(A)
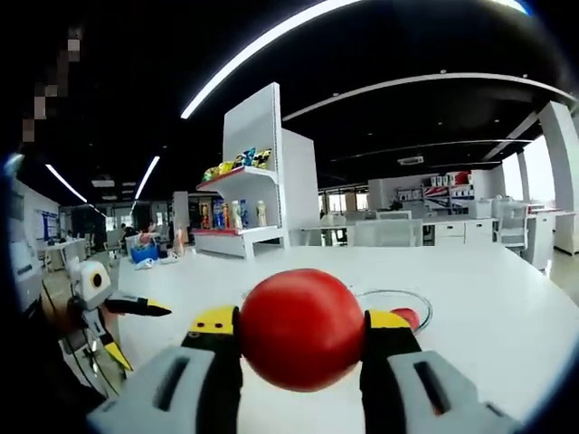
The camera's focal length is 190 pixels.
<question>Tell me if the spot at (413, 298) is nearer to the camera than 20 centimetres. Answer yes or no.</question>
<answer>no</answer>
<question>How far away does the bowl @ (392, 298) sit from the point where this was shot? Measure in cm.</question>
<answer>33.4 centimetres</answer>
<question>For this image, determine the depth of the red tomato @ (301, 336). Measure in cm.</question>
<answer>6.6 centimetres</answer>
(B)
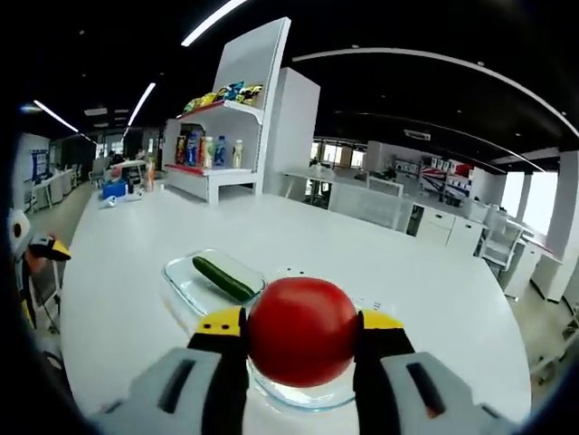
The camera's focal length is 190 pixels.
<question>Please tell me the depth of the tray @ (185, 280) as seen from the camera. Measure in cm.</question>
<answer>35.2 centimetres</answer>
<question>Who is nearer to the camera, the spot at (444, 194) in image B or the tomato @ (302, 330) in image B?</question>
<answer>the tomato @ (302, 330) in image B</answer>
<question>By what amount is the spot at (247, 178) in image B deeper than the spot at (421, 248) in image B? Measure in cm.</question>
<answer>40.9 centimetres</answer>
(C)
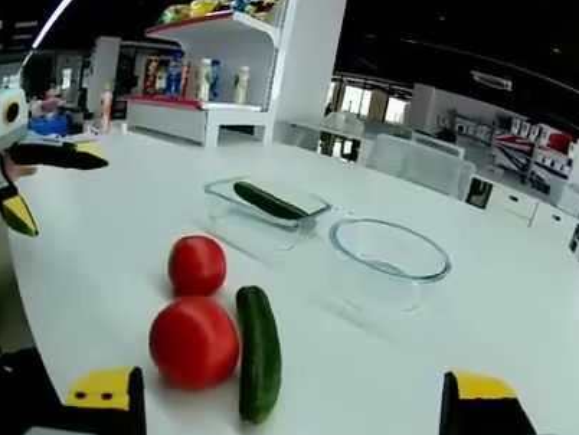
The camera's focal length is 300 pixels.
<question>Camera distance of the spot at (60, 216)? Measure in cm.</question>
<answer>43.8 centimetres</answer>
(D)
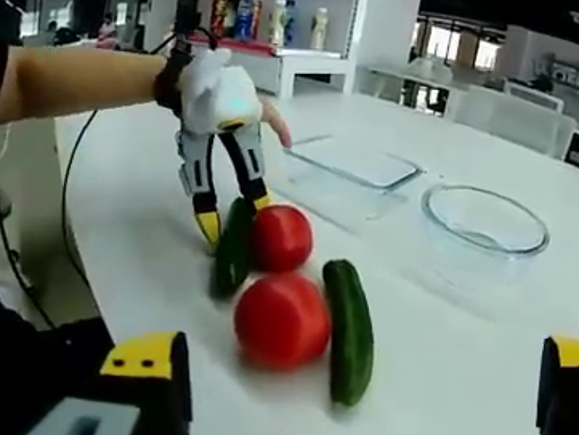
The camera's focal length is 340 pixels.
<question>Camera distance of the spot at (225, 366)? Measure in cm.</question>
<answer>25.3 centimetres</answer>
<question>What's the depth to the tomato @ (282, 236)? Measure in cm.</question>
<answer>34.2 centimetres</answer>
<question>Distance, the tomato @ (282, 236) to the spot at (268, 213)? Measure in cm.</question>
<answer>3.0 centimetres</answer>
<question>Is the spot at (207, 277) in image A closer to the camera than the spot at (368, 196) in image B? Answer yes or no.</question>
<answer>yes</answer>
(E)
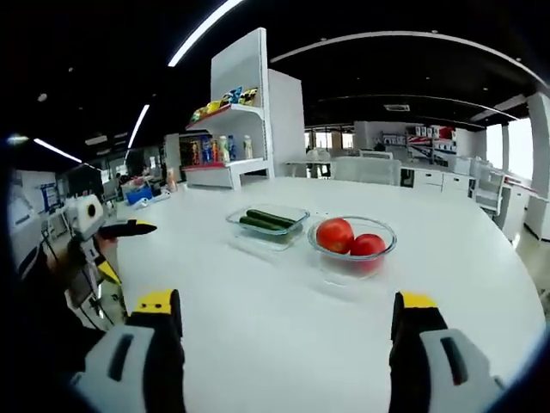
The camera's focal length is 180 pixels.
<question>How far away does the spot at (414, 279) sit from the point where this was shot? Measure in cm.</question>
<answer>25.5 centimetres</answer>
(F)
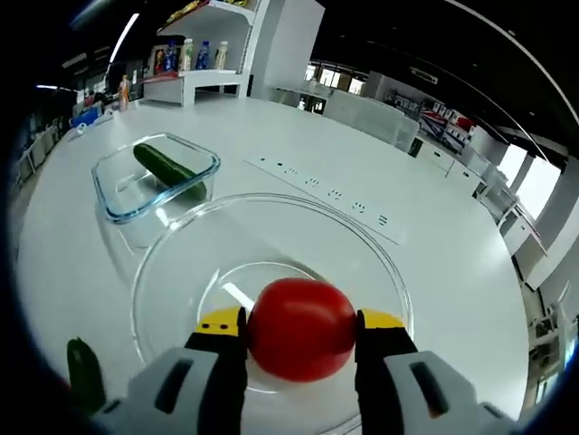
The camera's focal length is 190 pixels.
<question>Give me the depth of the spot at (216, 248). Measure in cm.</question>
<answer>17.7 centimetres</answer>
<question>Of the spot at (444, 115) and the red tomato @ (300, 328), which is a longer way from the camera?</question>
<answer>the spot at (444, 115)</answer>
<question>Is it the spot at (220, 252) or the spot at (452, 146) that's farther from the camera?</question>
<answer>the spot at (452, 146)</answer>
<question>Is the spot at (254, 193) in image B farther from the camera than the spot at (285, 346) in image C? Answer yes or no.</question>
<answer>yes</answer>
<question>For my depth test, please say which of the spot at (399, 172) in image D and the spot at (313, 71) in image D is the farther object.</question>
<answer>the spot at (313, 71) in image D</answer>
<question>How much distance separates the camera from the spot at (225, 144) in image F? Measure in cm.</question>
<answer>36.6 centimetres</answer>
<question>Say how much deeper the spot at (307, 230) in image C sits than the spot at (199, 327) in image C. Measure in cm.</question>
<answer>32.5 centimetres</answer>
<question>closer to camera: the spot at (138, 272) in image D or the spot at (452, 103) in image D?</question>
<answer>the spot at (138, 272) in image D</answer>
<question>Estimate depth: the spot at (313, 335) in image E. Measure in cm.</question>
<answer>19.4 centimetres</answer>
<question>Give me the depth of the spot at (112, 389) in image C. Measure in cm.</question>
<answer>7.6 centimetres</answer>
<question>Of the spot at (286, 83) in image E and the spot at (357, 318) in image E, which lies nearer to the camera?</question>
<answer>the spot at (357, 318) in image E</answer>
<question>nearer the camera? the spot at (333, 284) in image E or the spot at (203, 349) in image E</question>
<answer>the spot at (203, 349) in image E</answer>
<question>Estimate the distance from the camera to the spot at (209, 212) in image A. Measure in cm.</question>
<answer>140.1 centimetres</answer>
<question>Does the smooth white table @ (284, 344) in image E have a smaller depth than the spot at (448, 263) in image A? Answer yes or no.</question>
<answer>yes</answer>
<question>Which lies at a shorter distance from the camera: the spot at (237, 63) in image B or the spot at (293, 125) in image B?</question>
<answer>the spot at (237, 63) in image B</answer>
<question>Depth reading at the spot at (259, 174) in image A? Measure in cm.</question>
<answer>118.4 centimetres</answer>
